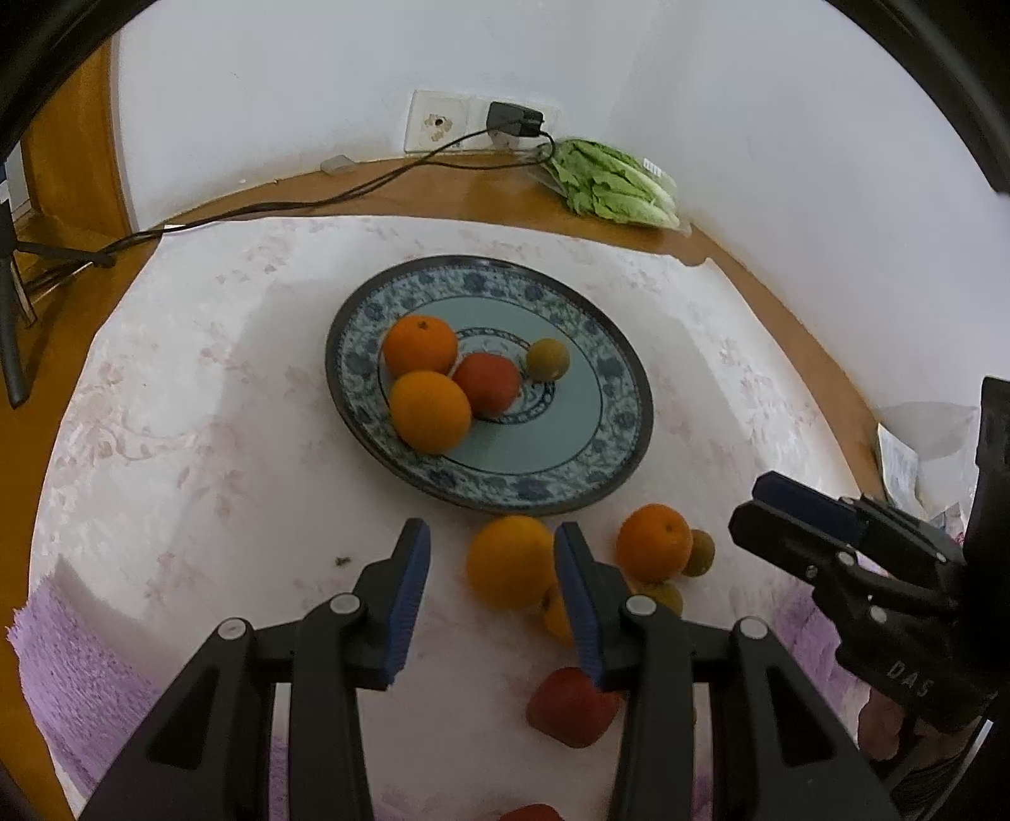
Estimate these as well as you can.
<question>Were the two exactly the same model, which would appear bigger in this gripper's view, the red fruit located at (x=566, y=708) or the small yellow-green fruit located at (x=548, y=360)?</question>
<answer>the red fruit</answer>
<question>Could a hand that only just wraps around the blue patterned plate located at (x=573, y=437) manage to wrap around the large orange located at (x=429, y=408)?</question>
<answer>yes</answer>
